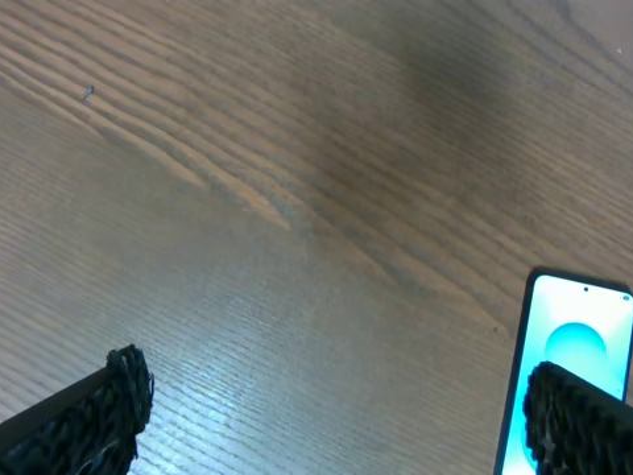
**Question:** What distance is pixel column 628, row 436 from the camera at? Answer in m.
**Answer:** 0.066 meters

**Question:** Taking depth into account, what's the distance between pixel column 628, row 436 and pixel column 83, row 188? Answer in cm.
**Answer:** 30.1 centimeters

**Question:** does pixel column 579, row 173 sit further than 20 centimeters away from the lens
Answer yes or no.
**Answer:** yes

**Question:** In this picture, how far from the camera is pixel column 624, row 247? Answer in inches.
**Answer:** 11.4 inches

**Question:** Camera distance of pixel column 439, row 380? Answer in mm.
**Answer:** 276 millimeters

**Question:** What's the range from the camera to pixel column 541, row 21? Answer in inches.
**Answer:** 12.0 inches

